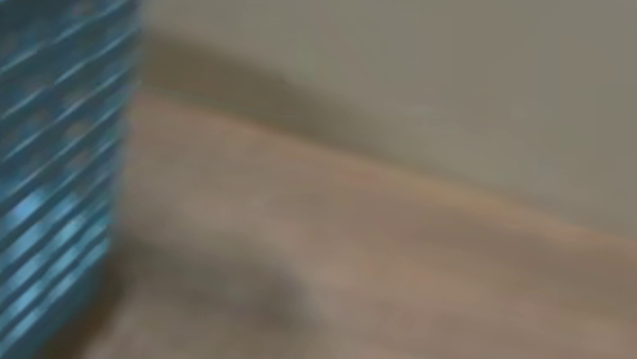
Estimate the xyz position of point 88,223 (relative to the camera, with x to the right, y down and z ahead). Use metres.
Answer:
(-0.142, 0.028, 0.466)

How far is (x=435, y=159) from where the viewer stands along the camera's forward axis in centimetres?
71.0

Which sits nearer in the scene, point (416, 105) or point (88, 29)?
point (88, 29)

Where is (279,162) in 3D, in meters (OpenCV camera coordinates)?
(-0.035, -0.016, 0.703)

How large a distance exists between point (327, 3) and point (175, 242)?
0.254m

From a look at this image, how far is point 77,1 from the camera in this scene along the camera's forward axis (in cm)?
34.7

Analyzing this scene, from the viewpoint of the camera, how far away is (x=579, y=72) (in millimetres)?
615

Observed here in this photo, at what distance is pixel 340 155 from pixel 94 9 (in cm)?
38.6

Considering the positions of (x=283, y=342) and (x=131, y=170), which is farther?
(x=131, y=170)

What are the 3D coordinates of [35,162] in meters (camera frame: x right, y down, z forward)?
(-0.139, -0.008, 0.376)

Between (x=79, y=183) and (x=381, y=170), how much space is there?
13.74 inches

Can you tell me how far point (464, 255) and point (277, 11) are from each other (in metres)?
0.286

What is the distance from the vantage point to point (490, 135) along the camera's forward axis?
0.676m

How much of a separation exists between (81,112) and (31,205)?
5.5 centimetres

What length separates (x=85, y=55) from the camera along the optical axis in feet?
1.250

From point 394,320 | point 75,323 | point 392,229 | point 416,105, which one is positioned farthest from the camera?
point 416,105

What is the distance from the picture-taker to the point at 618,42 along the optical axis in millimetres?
589

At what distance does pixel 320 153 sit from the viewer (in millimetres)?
726

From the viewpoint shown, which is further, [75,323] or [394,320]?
[394,320]

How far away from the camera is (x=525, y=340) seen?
545 millimetres

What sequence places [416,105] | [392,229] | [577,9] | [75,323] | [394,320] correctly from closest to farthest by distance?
1. [75,323]
2. [394,320]
3. [577,9]
4. [392,229]
5. [416,105]

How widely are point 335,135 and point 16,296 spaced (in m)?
0.382

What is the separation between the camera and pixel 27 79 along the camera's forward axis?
0.339 meters
